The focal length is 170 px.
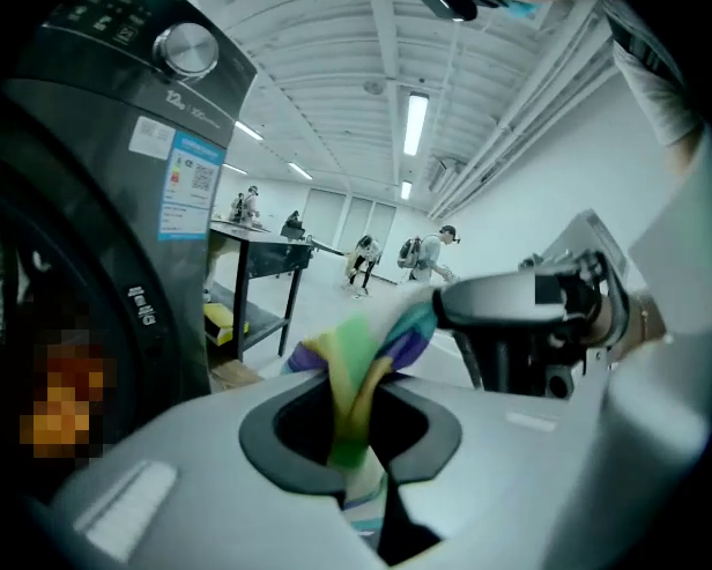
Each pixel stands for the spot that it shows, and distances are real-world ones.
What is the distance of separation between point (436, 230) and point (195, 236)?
545.8 centimetres

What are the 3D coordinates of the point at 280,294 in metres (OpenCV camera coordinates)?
(-1.077, 0.133, 2.348)

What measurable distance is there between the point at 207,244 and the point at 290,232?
11.048ft

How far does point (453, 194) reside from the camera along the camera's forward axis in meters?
3.093

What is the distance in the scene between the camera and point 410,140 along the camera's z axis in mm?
1900

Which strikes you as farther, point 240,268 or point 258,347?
point 258,347

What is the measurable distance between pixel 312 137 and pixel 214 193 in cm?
387.3

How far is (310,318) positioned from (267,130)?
3.917 m

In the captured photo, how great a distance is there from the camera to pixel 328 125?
240.0 centimetres

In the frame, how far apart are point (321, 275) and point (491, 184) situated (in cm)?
335.7

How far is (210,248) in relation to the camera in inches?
30.00

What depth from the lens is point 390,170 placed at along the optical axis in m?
3.580

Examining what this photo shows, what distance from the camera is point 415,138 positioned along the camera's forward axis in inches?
71.70

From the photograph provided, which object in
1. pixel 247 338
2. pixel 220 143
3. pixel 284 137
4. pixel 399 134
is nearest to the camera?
pixel 220 143

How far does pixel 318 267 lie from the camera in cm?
330.3

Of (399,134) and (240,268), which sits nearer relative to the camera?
(240,268)

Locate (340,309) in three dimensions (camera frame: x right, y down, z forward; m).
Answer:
(-0.226, 0.355, 2.507)

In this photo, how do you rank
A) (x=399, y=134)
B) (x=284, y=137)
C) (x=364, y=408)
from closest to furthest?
(x=364, y=408) → (x=399, y=134) → (x=284, y=137)

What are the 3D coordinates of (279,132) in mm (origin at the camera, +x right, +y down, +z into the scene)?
(-1558, -3190, 2723)

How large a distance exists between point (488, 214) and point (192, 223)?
3.110 m

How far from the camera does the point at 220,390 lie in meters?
0.501

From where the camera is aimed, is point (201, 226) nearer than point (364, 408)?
No

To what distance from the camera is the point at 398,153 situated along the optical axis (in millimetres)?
2535
